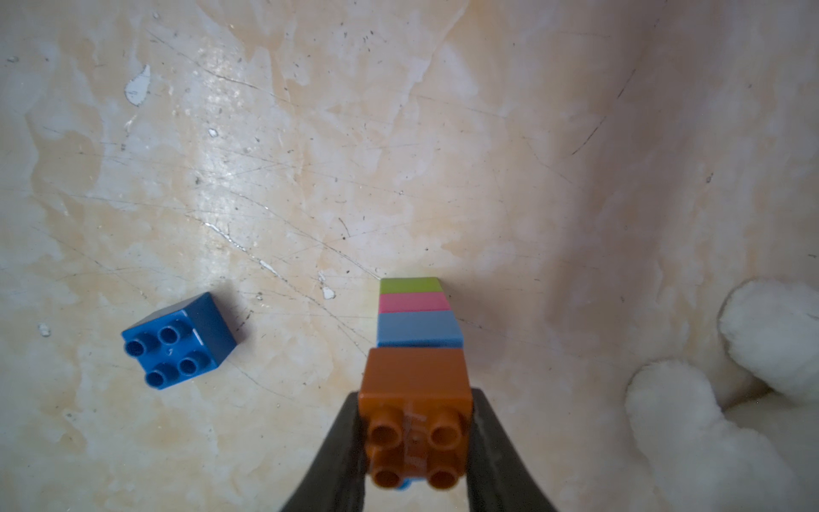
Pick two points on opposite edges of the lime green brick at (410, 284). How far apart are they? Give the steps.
Physical span ≈ 3.1 cm
Edge pixels: (380, 286), (440, 284)
Span in the image = sqrt((440 - 380)^2 + (286 - 284)^2) = 60 px
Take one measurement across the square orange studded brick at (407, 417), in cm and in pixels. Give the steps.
Physical span ≈ 3.1 cm
Edge pixels: (361, 417), (471, 419)
Span in the image = sqrt((471 - 361)^2 + (419 - 417)^2) = 110 px
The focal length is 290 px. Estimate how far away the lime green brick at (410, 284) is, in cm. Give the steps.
Distance from the camera = focal length * physical span / span in the image = 290 * 3.1 / 60 = 15.0 cm
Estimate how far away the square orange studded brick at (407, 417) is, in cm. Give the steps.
Distance from the camera = focal length * physical span / span in the image = 290 * 3.1 / 110 = 8.2 cm
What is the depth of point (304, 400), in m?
0.17
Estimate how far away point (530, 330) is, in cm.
17.2
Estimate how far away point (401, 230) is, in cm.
15.1
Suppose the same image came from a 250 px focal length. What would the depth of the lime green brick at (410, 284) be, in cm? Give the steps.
Distance from the camera = focal length * physical span / span in the image = 250 * 3.1 / 60 = 12.9 cm
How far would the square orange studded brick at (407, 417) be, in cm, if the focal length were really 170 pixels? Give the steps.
Distance from the camera = focal length * physical span / span in the image = 170 * 3.1 / 110 = 4.8 cm
